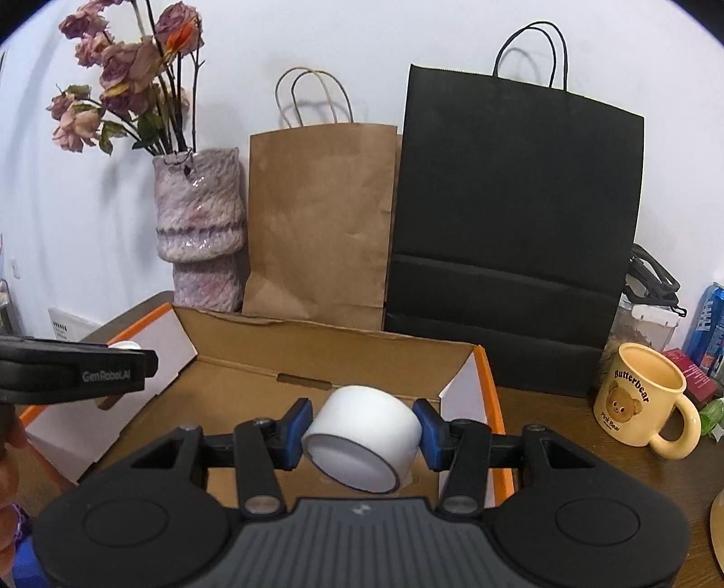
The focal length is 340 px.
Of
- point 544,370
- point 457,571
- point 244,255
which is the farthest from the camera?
point 244,255

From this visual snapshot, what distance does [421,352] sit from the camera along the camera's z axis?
0.304 meters

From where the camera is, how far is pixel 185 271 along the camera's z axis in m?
0.417

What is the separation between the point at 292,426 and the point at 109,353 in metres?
0.088

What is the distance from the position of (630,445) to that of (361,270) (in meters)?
0.370

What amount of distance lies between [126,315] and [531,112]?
62.1 centimetres

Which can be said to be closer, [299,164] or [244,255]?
[299,164]

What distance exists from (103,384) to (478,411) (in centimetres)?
23.3

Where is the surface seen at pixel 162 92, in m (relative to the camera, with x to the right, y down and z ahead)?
(-0.258, -0.300, 0.295)

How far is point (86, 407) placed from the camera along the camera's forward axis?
20.9 cm

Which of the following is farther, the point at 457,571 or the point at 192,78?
the point at 192,78

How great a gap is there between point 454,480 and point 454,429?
0.035 metres

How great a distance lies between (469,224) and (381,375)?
171 millimetres

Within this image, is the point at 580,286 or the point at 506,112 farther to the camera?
the point at 580,286

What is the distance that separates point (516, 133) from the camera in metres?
0.257

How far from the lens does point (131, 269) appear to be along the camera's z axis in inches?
23.74

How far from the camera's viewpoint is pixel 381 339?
0.306 m

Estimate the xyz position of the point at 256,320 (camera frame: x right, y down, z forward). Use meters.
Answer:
(-0.106, -0.006, 0.324)

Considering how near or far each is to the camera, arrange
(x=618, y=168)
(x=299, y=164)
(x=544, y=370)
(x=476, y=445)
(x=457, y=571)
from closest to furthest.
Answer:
1. (x=457, y=571)
2. (x=476, y=445)
3. (x=618, y=168)
4. (x=544, y=370)
5. (x=299, y=164)

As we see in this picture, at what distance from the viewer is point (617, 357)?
27.8 centimetres

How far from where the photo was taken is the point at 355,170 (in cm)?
35.6

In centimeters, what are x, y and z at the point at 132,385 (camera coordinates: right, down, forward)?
(-10.6, 2.7, 12.6)

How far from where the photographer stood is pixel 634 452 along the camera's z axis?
0.247m
